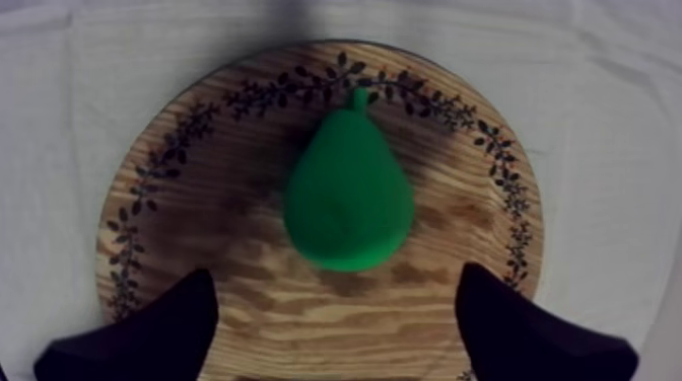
Question: How wide is the toy pear at [347, 198], for grasping purposes in cm? Reply in plain English.
Answer: Close to 5.9 cm.

Question: camera to the toy pear at [347, 198] distance pls
I need it in cm. Reply in plain English.
Answer: It's 17.2 cm away.

